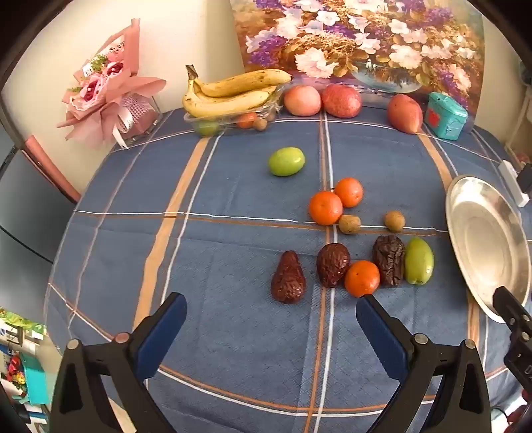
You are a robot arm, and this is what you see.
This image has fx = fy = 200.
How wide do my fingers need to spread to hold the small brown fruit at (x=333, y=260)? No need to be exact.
0.03 m

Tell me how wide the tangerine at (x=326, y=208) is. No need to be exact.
0.04 m

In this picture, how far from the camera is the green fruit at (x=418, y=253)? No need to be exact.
0.17 m

